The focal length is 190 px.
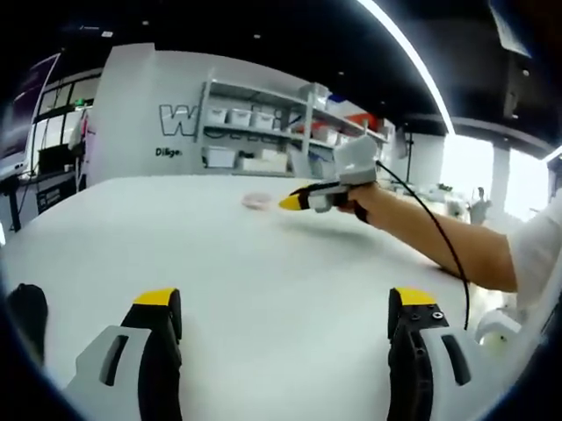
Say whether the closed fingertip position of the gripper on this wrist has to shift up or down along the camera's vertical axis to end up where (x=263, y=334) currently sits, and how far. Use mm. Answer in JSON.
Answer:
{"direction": "down", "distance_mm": 39}

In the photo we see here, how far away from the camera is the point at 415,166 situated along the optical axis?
4603 millimetres

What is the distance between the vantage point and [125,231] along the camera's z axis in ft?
0.72

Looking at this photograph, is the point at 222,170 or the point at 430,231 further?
the point at 222,170

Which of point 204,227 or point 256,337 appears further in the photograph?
point 204,227

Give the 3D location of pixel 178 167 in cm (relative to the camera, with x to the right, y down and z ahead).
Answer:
(-155.0, -63.4, 237.2)

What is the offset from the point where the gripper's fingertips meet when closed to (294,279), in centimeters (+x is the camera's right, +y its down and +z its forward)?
(1.3, 2.2, 6.4)

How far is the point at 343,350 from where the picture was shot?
0.329 feet

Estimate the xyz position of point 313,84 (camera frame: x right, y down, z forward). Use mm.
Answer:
(535, -2303, 2800)

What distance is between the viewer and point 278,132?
2540 mm

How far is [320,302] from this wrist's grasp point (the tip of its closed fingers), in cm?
5.7

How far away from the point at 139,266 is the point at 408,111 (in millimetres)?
6182

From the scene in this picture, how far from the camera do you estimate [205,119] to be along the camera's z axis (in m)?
2.00

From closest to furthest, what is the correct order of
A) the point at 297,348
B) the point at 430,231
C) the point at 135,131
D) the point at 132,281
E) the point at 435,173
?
the point at 297,348 < the point at 132,281 < the point at 430,231 < the point at 135,131 < the point at 435,173

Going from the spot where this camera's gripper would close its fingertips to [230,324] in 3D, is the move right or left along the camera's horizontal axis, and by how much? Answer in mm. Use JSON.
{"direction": "left", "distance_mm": 38}

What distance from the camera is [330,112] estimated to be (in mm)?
3067

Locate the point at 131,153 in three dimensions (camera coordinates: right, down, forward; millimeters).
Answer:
(-2127, -796, 1847)

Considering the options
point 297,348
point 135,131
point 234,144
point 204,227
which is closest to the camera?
point 297,348

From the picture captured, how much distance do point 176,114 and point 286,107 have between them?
1890 millimetres

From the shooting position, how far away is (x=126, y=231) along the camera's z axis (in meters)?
0.22

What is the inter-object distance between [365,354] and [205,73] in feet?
10.77

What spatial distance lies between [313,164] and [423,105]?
3744 mm

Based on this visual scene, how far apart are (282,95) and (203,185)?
240.9cm

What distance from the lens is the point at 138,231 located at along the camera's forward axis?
22.9cm

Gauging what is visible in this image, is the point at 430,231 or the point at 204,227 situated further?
the point at 204,227

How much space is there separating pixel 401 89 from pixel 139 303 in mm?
4955

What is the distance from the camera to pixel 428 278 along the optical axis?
0.19 meters
